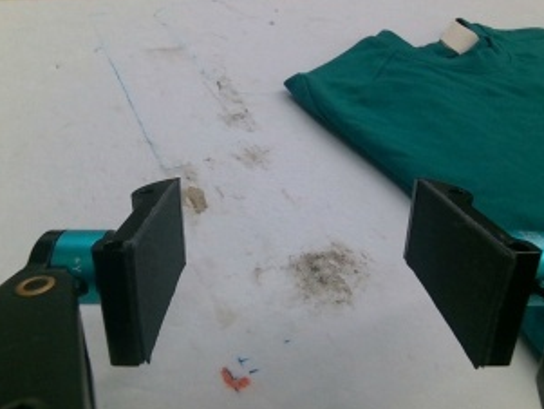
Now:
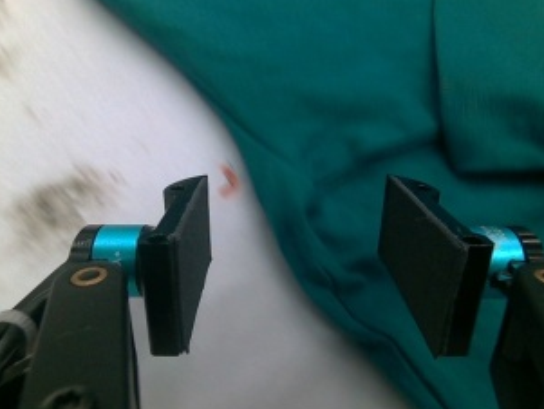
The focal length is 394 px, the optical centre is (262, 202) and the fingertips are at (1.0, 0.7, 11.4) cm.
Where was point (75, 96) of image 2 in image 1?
[318, 189]
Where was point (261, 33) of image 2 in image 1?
[462, 164]
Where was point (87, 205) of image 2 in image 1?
[348, 273]
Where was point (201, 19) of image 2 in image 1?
[414, 148]
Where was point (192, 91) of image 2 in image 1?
[409, 200]
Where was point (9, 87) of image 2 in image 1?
[267, 175]
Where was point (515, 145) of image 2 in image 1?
out of view
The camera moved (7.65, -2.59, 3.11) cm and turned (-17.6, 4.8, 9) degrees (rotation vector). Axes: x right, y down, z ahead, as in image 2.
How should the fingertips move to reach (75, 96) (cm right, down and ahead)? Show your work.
In image 1: (318, 189)
Lens distortion: small
Corrected for the turn = (318, 189) rotated by (17.6, -4.8, -9) degrees = (274, 57)
Shift in x = 274 − 75 = 199 px
Pixels from centre = 274 − 262 = 12 px
Depth = (focal length × move right − pixels from centre × move ahead) ÷ shift = (394 × 7.65 − 12 × 3.11) ÷ 199 = (3014.1 − 37.32) ÷ 199 = 2976.78 ÷ 199 = 15.0 cm
Right of the camera = (x − centre x) × depth ÷ focal length = (75 − 262) × 15.0 ÷ 394 = -7.1 cm
Down from the camera = (y − centre y) × depth ÷ focal length = (96 − 202) × 15.0 ÷ 394 = -4.0 cm
From the fingertips = (right, down, depth) − fingertips = (-7.1, -4.0, 15.0) − (1.0, 0.7, 11.4) = (-8.1, -4.7, 3.6) cm
Between the fingers? no
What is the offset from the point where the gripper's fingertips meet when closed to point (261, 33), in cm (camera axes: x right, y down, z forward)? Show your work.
In image 1: (462, 164)
Lens distortion: small
Corrected for the turn = (462, 164) rotated by (17.6, -4.8, -9) degrees = (420, 7)
Shift in x = 420 − 261 = 159 px
Pixels from centre = 420 − 262 = 158 px
Depth = (focal length × move right − pixels from centre × move ahead) ÷ shift = (394 × 7.65 − 158 × 3.11) ÷ 159 = (3014.1 − 491.38) ÷ 159 = 2522.72 ÷ 159 = 15.9 cm
Right of the camera = (x − centre x) × depth ÷ focal length = (261 − 262) × 15.9 ÷ 394 = 0.0 cm
Down from the camera = (y − centre y) × depth ÷ focal length = (33 − 202) × 15.9 ÷ 394 = -6.8 cm
From the fingertips = (right, down, depth) − fingertips = (0.0, -6.8, 15.9) − (1.0, 0.7, 11.4) = (-1.0, -7.5, 4.5) cm
Between the fingers? no
